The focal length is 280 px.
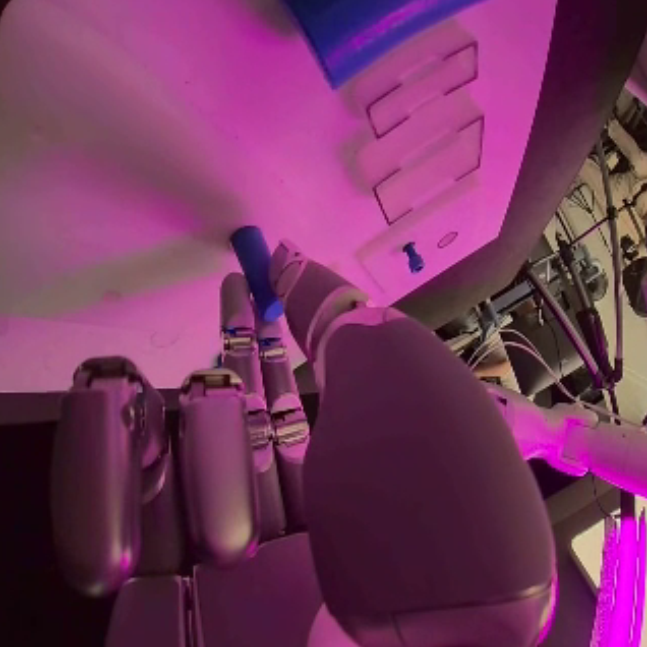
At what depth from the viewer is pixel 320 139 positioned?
12.2 cm

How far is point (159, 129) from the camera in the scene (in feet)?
0.276

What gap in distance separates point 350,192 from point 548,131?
186mm

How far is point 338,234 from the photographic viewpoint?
0.191 meters

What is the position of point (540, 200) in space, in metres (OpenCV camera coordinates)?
(0.274, -0.137, 0.278)

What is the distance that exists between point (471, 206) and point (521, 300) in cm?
141.3

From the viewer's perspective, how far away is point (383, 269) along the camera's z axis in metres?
0.261

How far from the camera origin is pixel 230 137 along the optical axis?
0.102m

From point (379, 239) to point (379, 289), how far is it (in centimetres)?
8.6

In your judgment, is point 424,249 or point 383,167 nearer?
point 383,167

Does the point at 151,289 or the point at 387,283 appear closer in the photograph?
the point at 151,289

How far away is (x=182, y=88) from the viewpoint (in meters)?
0.077

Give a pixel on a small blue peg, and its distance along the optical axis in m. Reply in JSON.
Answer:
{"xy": [257, 263], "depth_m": 0.135}

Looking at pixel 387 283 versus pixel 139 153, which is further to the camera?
pixel 387 283

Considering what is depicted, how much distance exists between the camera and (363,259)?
231mm

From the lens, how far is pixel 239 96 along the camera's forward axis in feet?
0.296

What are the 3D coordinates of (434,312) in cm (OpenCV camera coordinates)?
(22.2, -2.2, 52.6)

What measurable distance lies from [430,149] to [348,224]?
0.236 feet
